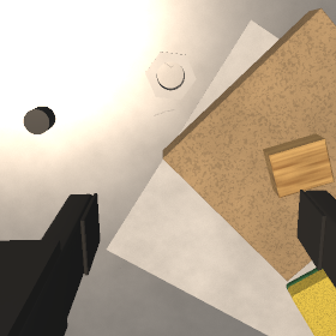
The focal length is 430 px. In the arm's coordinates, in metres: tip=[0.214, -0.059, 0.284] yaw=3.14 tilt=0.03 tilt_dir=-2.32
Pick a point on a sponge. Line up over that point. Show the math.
Sponge: at (329, 321)
Going straight down, the gripper lands at: (177, 115)
Offset right in the picture ~ 0.149 m
Offset up in the picture ~ -0.207 m
Picture right, in the arm's axes = (cos(yaw), sin(yaw)) = (cos(3.14), sin(3.14)) = (-1.000, 0.002)
Picture up, in the arm's axes = (-sin(yaw), cos(yaw)) = (-0.002, -1.000)
Move = offset right * picture right + offset up * picture up = 0.149 * (-1.000, 0.002) + (-0.207) * (-0.002, -1.000) = (-0.149, 0.207) m
New position = tip + move = (0.214, -0.059) + (-0.149, 0.207) = (0.065, 0.148) m
Length of the move = sqrt((-0.149)**2 + 0.207**2) = 0.255 m
Lined up already (within 0.02 m)? 0.255 >= 0.02, so no
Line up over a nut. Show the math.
Nut: at (174, 91)
Going straight down, the gripper lands at: (177, 115)
Offset right in the picture ~ -0.003 m
Offset up in the picture ~ 0.024 m
Picture right, in the arm's axes = (cos(yaw), sin(yaw)) = (cos(3.14), sin(3.14)) = (-1.000, 0.002)
Picture up, in the arm's axes = (-sin(yaw), cos(yaw)) = (-0.002, -1.000)
Move = offset right * picture right + offset up * picture up = -0.003 * (-1.000, 0.002) + 0.024 * (-0.002, -1.000) = (0.003, -0.024) m
New position = tip + move = (0.214, -0.059) + (0.003, -0.024) = (0.217, -0.083) m
Length of the move = sqrt(0.003**2 + (-0.024)**2) = 0.024 m
Lined up already (within 0.02 m)? 0.024 >= 0.02, so no
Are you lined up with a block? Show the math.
Block: at (299, 165)
Going straight down, the gripper lands at: (177, 115)
Offset right in the picture ~ 0.098 m
Offset up in the picture ~ -0.034 m
Picture right, in the arm's axes = (cos(yaw), sin(yaw)) = (cos(3.14), sin(3.14)) = (-1.000, 0.002)
Picture up, in the arm's axes = (-sin(yaw), cos(yaw)) = (-0.002, -1.000)
Move = offset right * picture right + offset up * picture up = 0.098 * (-1.000, 0.002) + (-0.034) * (-0.002, -1.000) = (-0.098, 0.034) m
New position = tip + move = (0.214, -0.059) + (-0.098, 0.034) = (0.116, -0.025) m
Length of the move = sqrt((-0.098)**2 + 0.034**2) = 0.104 m
Lined up (within 0.02 m)? 0.104 >= 0.02, so no
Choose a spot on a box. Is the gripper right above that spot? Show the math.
Box: at (288, 110)
Going straight down, the gripper lands at: (177, 115)
Offset right in the picture ~ 0.094 m
Offset up in the picture ~ 0.008 m
Picture right, in the arm's axes = (cos(yaw), sin(yaw)) = (cos(3.14), sin(3.14)) = (-1.000, 0.002)
Picture up, in the arm's axes = (-sin(yaw), cos(yaw)) = (-0.002, -1.000)
Move = offset right * picture right + offset up * picture up = 0.094 * (-1.000, 0.002) + 0.008 * (-0.002, -1.000) = (-0.094, -0.008) m
New position = tip + move = (0.214, -0.059) + (-0.094, -0.008) = (0.120, -0.067) m
Length of the move = sqrt((-0.094)**2 + (-0.008)**2) = 0.094 m
Lined up (within 0.02 m)? 0.094 >= 0.02, so no
